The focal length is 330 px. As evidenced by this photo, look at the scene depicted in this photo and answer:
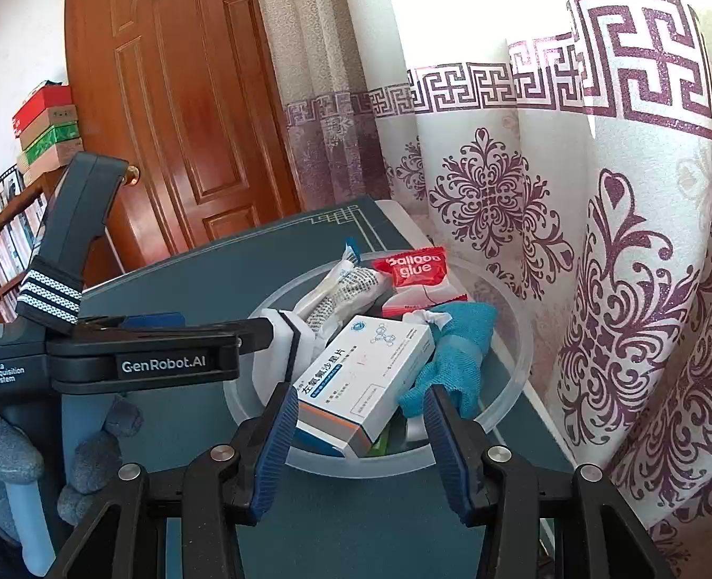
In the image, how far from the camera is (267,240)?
517 millimetres

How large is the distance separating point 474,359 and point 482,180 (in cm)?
20.5

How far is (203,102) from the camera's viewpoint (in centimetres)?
84.1

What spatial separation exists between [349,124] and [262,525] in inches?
23.07

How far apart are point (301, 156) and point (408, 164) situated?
230 mm

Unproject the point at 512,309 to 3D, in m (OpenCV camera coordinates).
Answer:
(0.116, 0.013, 0.220)

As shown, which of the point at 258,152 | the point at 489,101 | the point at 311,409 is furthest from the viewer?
the point at 258,152

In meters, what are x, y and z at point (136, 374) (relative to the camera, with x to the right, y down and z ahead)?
(-0.084, 0.032, 0.101)

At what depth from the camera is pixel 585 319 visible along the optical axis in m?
0.126

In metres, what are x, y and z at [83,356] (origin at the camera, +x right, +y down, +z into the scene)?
(-0.099, 0.023, 0.085)

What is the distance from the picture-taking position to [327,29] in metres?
0.451

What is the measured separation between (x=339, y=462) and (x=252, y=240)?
453 mm

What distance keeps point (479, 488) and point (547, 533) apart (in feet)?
0.377

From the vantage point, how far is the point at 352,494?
16.2cm

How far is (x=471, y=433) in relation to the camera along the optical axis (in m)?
0.083

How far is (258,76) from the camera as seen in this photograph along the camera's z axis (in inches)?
33.02

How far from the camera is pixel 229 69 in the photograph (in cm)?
80.6

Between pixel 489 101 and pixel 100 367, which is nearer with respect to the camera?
pixel 100 367

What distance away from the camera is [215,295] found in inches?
15.71

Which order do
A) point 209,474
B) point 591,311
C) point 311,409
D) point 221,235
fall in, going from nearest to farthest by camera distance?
point 209,474 < point 591,311 < point 311,409 < point 221,235

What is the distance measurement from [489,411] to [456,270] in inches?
6.20

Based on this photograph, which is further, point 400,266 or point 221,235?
point 221,235

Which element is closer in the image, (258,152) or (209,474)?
(209,474)
